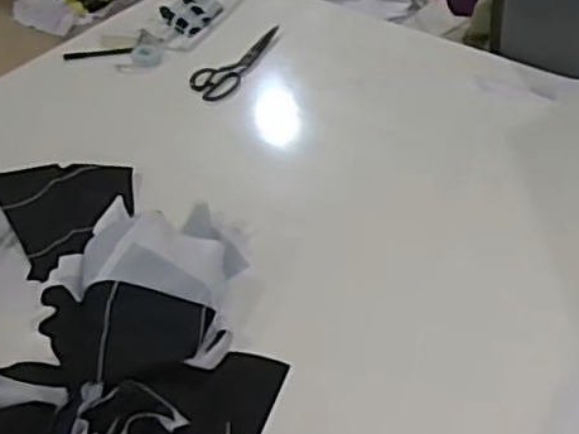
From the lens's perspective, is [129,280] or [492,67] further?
[492,67]

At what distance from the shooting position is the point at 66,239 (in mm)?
998

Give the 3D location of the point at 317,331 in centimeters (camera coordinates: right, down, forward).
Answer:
(3.1, 12.5, 89.8)

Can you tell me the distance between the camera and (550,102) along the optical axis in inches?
44.87

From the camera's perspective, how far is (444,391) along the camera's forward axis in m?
0.837

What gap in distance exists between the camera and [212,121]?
118.2 centimetres

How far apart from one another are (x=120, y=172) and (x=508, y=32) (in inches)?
25.02

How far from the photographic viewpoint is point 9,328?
0.923 m

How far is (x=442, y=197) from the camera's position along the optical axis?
40.89 inches

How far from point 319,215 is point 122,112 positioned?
396mm

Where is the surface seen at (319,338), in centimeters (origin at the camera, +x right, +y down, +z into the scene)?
(3.3, 13.2, 89.0)

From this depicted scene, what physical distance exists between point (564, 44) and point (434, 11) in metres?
0.437

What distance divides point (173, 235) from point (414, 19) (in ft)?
2.957

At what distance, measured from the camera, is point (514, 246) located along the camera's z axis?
3.171 feet

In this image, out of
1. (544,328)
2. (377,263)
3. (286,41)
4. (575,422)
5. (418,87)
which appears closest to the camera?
(575,422)

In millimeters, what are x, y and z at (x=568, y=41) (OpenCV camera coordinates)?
(419, -264, 1153)

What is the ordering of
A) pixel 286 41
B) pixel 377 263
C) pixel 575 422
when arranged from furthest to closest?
pixel 286 41 → pixel 377 263 → pixel 575 422

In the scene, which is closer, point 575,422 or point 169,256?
point 575,422

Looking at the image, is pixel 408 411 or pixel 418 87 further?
pixel 418 87

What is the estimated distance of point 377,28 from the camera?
1352 millimetres

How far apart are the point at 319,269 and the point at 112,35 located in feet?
2.220

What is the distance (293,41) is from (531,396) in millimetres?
754

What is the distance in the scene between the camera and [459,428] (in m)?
0.803
